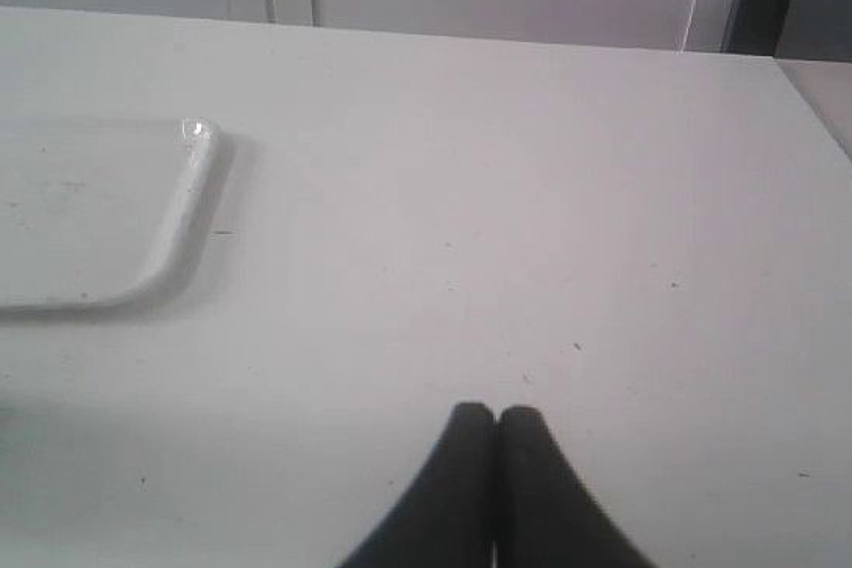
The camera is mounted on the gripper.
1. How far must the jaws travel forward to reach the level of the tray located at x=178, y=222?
30.7 cm or so.
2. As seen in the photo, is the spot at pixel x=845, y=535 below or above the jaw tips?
In the photo, the spot at pixel x=845, y=535 is below the jaw tips.
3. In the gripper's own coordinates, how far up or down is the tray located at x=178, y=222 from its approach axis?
Move 5.8 cm down.
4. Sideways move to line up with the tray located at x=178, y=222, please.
It comes to 17.1 cm to the left.
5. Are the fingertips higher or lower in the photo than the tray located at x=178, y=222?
The fingertips are lower in the photo.
